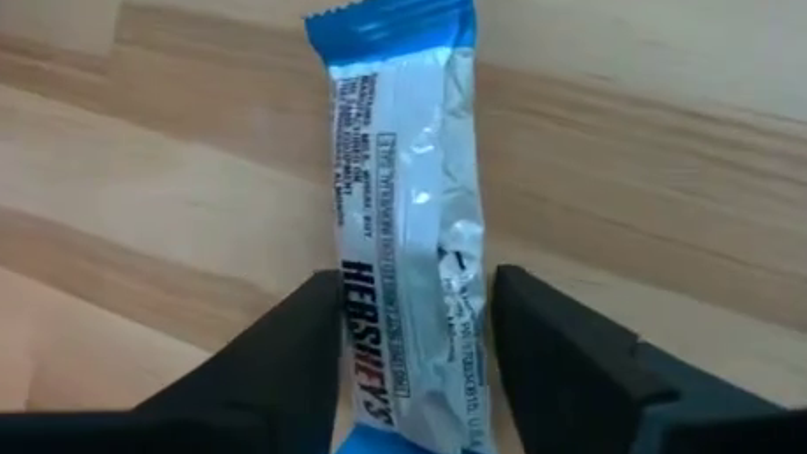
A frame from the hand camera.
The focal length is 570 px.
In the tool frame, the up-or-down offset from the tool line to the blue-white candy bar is 2 centimetres up.
